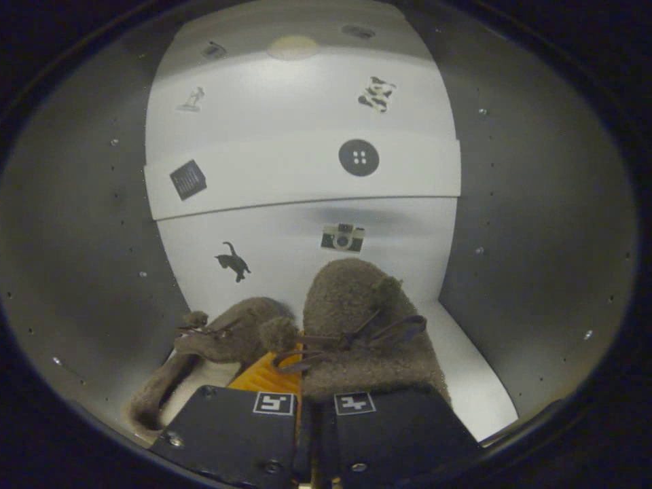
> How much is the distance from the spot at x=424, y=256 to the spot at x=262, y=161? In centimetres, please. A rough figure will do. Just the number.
21
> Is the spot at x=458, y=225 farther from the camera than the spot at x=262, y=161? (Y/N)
Y
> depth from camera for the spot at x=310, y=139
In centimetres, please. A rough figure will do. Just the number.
19
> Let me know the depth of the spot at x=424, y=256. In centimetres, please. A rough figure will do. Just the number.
25
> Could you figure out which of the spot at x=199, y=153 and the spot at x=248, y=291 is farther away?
spot at x=248, y=291
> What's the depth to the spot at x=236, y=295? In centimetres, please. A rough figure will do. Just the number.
25
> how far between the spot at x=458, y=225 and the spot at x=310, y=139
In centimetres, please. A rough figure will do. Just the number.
19
